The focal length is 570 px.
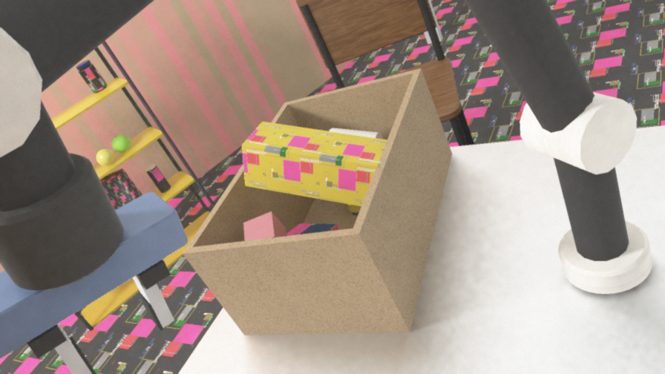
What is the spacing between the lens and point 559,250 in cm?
66.7

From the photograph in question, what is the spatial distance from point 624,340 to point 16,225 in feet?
1.845

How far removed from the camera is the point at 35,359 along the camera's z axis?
7.978 ft

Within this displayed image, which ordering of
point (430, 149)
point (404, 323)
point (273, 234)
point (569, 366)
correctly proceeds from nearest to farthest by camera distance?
point (569, 366) → point (404, 323) → point (273, 234) → point (430, 149)

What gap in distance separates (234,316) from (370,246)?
10.69 inches

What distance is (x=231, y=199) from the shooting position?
2.725ft

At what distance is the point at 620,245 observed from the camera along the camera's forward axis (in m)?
0.617

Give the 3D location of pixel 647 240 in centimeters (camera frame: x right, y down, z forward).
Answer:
(35.0, 6.0, 62.7)

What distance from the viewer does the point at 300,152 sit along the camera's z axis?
2.423 ft

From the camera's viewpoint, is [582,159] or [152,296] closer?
[152,296]

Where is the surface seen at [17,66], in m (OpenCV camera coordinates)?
(-0.157, -0.060, 0.281)

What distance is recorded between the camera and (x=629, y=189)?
744 mm

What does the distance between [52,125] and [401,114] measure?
0.536 metres

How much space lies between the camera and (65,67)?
0.319 meters

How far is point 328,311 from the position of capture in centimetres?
72.9

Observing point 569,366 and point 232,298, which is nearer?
point 569,366

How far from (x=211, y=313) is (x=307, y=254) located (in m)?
1.627
